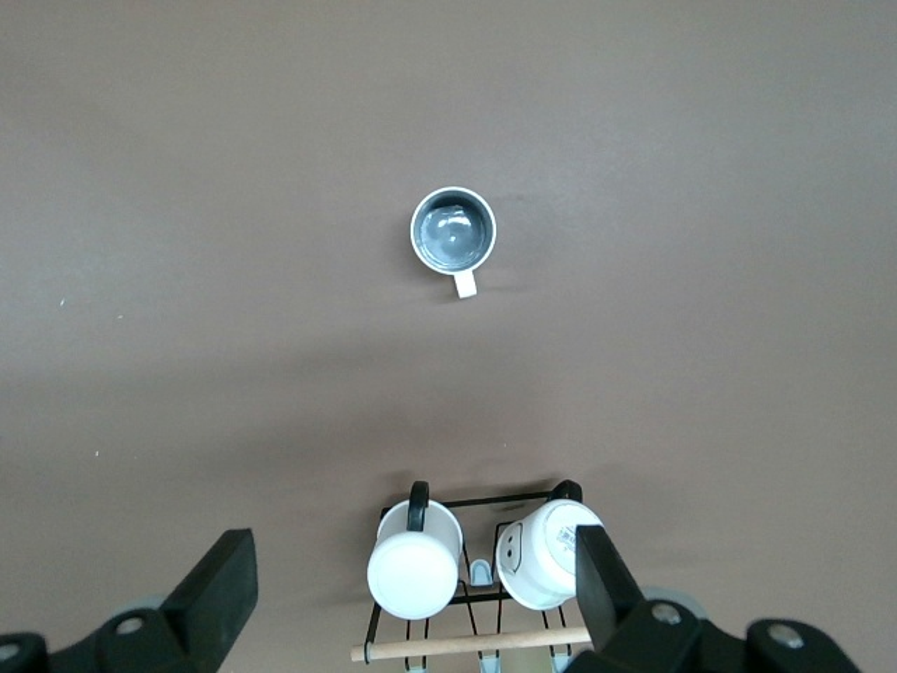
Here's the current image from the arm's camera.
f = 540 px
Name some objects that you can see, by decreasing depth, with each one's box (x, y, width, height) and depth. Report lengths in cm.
white mug: [411, 186, 85, 113], 58.7 cm
white mug: [496, 498, 105, 112], 50.9 cm
white mug: [367, 481, 96, 139], 50.3 cm

